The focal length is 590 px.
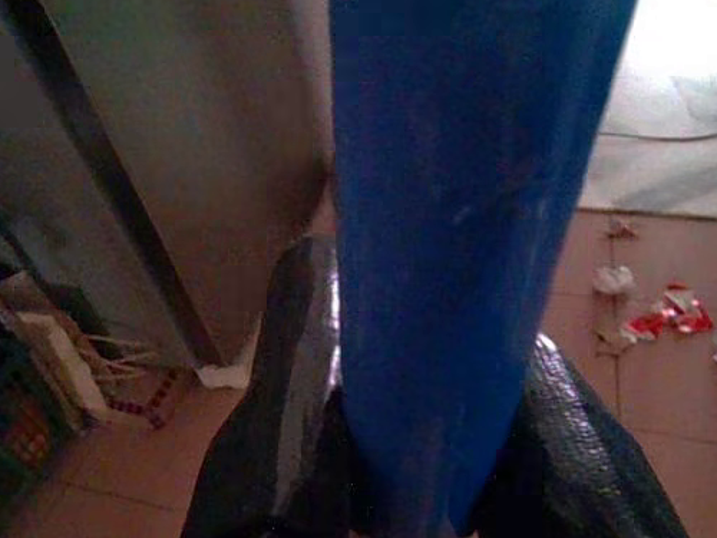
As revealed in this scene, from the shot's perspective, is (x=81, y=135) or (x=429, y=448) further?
(x=81, y=135)

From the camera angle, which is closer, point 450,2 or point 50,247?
point 450,2

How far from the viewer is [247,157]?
0.99 metres

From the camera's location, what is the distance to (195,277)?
86.8 cm

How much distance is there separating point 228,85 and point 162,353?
0.45 metres

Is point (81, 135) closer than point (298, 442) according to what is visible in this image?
No

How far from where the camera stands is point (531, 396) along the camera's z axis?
2.64 inches

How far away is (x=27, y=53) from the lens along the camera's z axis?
0.62 metres

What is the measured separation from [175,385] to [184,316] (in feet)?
0.67

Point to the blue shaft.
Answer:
(473, 231)

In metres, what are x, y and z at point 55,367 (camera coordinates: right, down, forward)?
(-0.483, 0.158, 0.922)

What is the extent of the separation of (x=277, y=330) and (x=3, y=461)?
37.56 inches

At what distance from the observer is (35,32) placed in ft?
1.99

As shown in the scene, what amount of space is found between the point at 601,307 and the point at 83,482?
3.123 ft

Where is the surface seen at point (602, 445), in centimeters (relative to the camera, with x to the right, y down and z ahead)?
(2.6, 1.9, 6.1)

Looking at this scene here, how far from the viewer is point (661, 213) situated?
1.24 metres

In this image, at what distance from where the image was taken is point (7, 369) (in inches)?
32.65

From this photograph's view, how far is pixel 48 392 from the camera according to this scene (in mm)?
920
